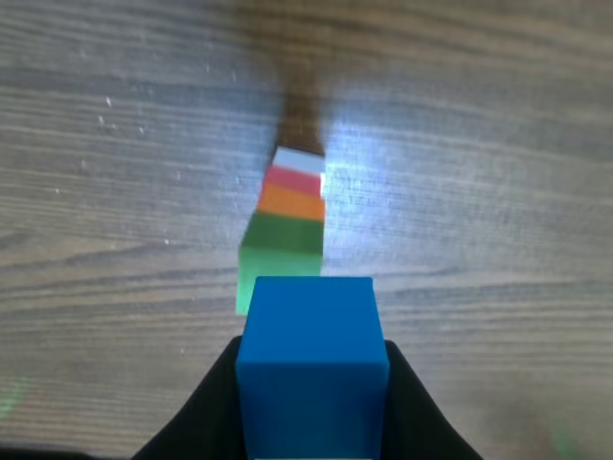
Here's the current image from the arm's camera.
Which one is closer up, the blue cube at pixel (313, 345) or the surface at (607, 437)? the blue cube at pixel (313, 345)
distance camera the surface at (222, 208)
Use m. 0.235 metres
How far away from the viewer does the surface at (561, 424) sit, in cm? 29.9 centimetres
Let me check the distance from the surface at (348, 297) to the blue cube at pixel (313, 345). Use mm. 17 millimetres
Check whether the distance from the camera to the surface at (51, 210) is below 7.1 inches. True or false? false
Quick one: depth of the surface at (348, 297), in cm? 9.3 centimetres
